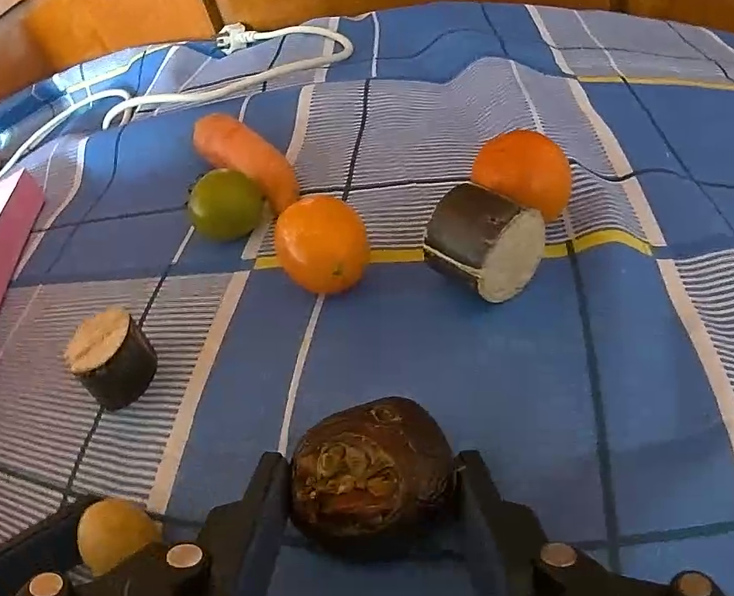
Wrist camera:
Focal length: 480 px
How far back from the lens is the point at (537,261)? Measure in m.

Roughly 0.155 m.

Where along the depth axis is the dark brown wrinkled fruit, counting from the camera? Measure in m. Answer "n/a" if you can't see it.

About 0.100 m.

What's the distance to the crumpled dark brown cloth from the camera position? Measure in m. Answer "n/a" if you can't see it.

n/a

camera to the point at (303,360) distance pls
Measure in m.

0.157 m or so.

